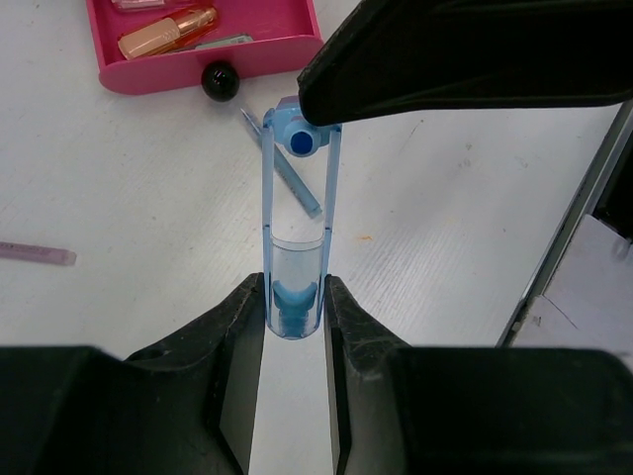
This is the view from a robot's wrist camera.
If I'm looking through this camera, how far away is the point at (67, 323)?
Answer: Roughly 29.1 centimetres.
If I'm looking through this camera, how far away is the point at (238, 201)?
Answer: Roughly 32.0 centimetres.
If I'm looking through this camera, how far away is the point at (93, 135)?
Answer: Roughly 31.6 centimetres.
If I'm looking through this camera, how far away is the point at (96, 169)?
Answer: Roughly 31.2 centimetres.
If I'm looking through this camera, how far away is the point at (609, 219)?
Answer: Roughly 34.8 centimetres.
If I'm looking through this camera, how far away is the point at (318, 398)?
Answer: Roughly 30.2 centimetres.
